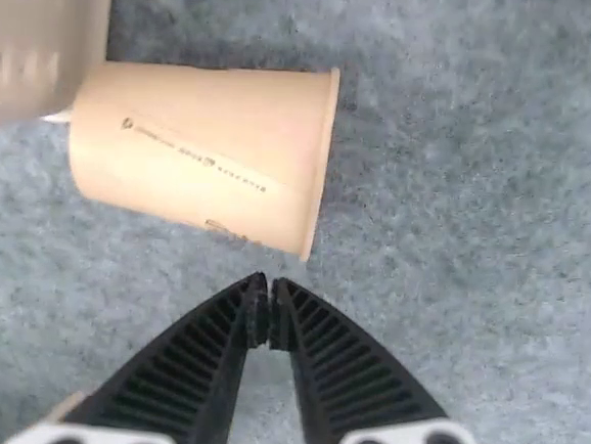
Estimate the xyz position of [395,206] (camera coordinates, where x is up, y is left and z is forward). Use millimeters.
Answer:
(8, -49, 229)

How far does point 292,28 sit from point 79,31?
86mm

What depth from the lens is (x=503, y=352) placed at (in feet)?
0.849

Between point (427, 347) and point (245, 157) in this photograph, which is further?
point (427, 347)

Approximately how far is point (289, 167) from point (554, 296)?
18.2 centimetres

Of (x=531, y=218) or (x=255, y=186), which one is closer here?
(x=255, y=186)

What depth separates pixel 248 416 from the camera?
254 mm

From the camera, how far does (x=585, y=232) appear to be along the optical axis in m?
0.243

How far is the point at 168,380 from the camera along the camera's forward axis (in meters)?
0.090

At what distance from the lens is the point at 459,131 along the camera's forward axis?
0.725ft

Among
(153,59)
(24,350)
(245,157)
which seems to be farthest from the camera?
(24,350)

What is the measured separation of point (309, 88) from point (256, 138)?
24 mm

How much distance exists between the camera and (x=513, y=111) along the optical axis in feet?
0.724

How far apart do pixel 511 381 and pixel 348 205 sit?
141 mm

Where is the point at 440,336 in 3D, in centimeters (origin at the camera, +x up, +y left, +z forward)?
(-6.1, -7.7, 25.2)

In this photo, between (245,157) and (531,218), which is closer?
(245,157)

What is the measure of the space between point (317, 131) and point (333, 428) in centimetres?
9.0

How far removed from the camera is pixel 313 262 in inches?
9.18

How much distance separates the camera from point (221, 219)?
16.5 centimetres

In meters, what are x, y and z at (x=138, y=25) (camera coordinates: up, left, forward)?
(0.084, 0.067, 0.195)

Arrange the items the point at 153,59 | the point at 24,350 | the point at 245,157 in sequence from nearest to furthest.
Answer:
the point at 245,157, the point at 153,59, the point at 24,350

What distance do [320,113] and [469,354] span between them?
177 mm

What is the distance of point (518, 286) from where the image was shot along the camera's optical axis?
0.248m
